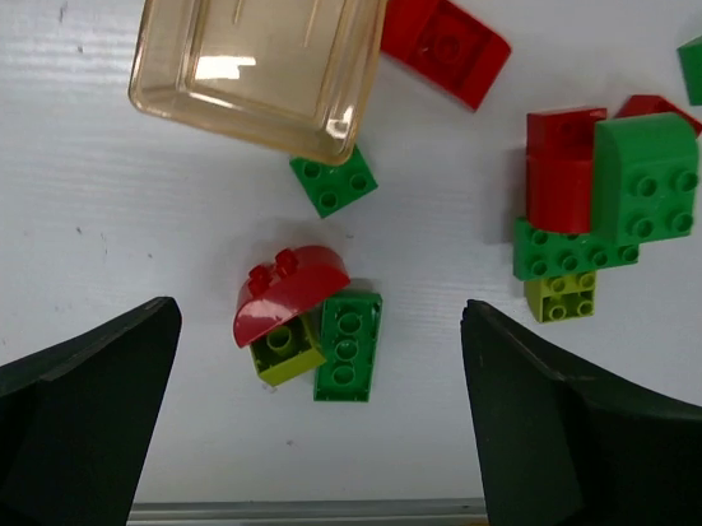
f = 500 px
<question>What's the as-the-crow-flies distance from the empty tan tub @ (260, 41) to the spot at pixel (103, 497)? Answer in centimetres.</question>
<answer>19.3 centimetres</answer>
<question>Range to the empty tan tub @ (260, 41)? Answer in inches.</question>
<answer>8.8 inches</answer>
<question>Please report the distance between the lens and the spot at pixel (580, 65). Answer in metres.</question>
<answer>0.251 metres</answer>
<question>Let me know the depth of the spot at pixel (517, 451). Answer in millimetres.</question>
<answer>97 millimetres</answer>
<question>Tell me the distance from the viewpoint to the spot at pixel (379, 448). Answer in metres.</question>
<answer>0.313 metres</answer>
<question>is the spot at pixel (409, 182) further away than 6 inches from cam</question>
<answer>Yes</answer>
